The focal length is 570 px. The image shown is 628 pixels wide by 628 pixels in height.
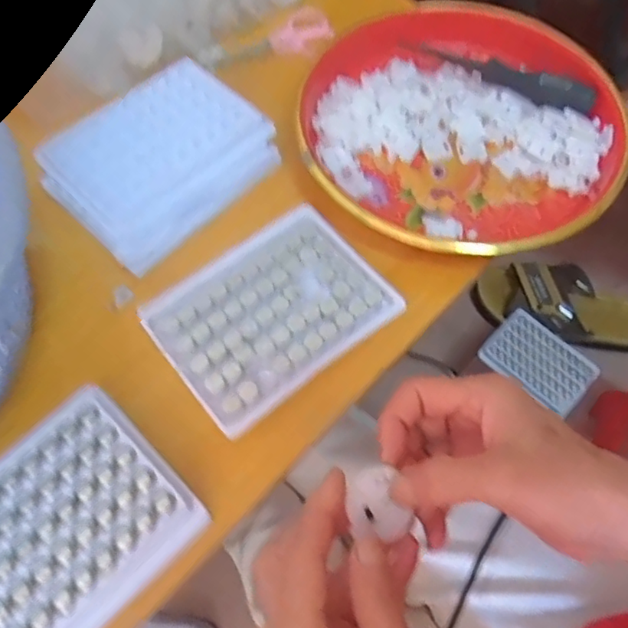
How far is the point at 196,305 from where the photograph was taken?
34.4 cm

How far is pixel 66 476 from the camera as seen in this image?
0.282 meters

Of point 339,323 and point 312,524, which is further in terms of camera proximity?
point 339,323

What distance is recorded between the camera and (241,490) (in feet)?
0.999

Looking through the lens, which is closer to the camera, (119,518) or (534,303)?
(119,518)

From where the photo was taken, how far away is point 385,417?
10.87 inches

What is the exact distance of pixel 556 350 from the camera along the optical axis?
75.9 cm

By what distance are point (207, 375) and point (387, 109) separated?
8.99 inches

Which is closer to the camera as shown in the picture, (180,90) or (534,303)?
(180,90)

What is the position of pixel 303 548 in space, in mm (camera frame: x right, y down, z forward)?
(-4, 95, 233)

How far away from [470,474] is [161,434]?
16.8cm

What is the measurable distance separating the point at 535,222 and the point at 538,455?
0.186 meters

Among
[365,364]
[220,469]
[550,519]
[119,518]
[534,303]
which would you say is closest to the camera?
[550,519]

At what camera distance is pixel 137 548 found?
0.269 metres

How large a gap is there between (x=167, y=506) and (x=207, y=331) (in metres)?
0.101

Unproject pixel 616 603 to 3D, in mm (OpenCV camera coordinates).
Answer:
(188, 180, 357)

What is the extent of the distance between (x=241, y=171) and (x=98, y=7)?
202mm

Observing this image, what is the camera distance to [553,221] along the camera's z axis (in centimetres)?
38.3

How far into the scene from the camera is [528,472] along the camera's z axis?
0.245 m

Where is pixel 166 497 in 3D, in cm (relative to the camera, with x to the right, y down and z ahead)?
(-7.1, 8.9, 27.8)

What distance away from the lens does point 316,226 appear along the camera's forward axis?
37.0 cm

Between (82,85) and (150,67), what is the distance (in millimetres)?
52

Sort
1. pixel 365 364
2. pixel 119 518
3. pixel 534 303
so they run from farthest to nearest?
pixel 534 303
pixel 365 364
pixel 119 518
